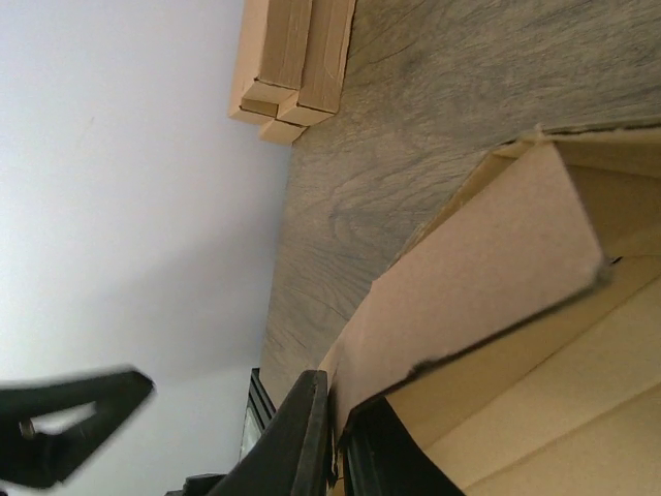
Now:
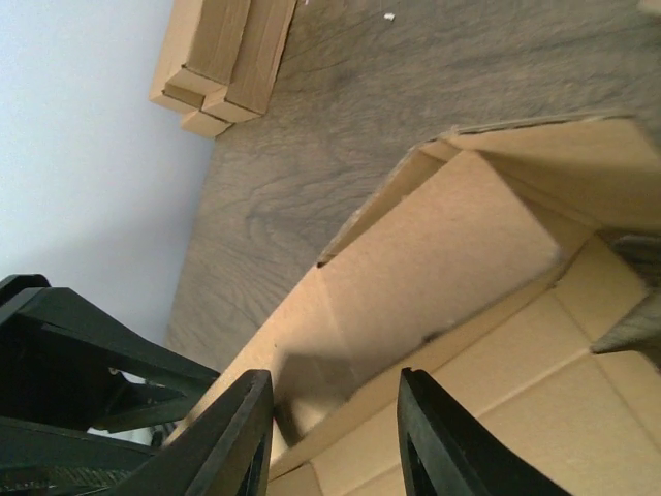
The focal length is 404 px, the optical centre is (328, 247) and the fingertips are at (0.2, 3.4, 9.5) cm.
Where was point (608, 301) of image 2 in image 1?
out of view
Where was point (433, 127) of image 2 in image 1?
[518, 96]
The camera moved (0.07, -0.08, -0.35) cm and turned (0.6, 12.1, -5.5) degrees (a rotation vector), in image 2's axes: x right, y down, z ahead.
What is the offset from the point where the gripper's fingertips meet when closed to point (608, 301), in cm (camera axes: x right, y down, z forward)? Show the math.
Same point in image 1: out of view, so can't triangulate
Depth ~ 15.7 cm
Right of the camera = (x - centre x) * depth / focal length = (608 - 328) * 15.7 / 404 = 10.9 cm
Down from the camera = (y - centre y) * depth / focal length = (301 - 247) * 15.7 / 404 = 2.1 cm
Offset = (right, down, depth) - fingertips = (10.9, 2.1, 15.7) - (0.2, 3.4, 9.5) = (10.7, -1.3, 6.2) cm
If I closed now, would that point be between the fingertips? no
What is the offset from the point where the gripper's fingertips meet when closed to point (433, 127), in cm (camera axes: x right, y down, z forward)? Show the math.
Same point in image 1: (518, 96)
Lens distortion: small
Corrected for the turn = (518, 96) rotated by (-0.6, -12.1, 5.5) degrees = (434, 125)
Parallax in y = 125 - 127 = -2 px, too small to triangulate
Depth ~ 25.4 cm
Right of the camera = (x - centre x) * depth / focal length = (433 - 328) * 25.4 / 404 = 6.6 cm
Down from the camera = (y - centre y) * depth / focal length = (127 - 247) * 25.4 / 404 = -7.5 cm
Offset = (right, down, depth) - fingertips = (6.6, -7.5, 25.4) - (0.2, 3.4, 9.5) = (6.4, -10.9, 15.9) cm
If I closed now, would that point be between the fingertips? no
